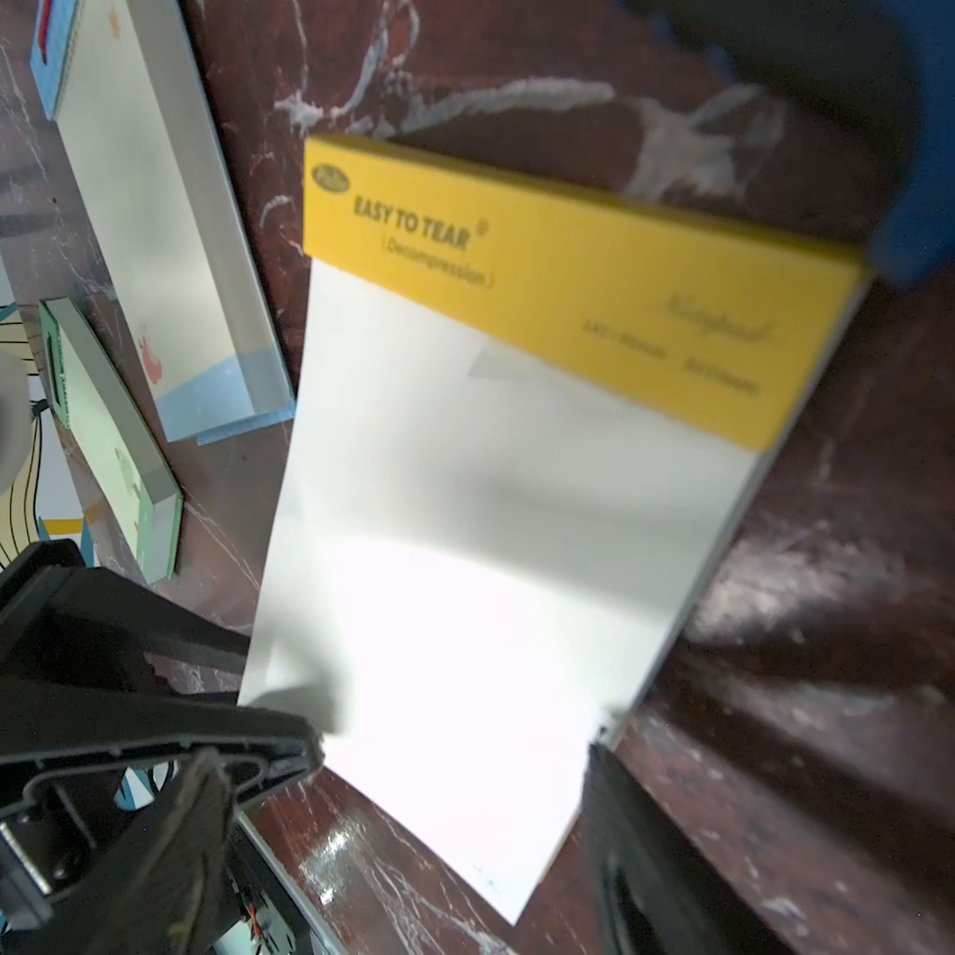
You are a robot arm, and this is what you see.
Lining up the fingers on the yellow header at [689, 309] means moving them 1 inch to the right and 3 inches up.
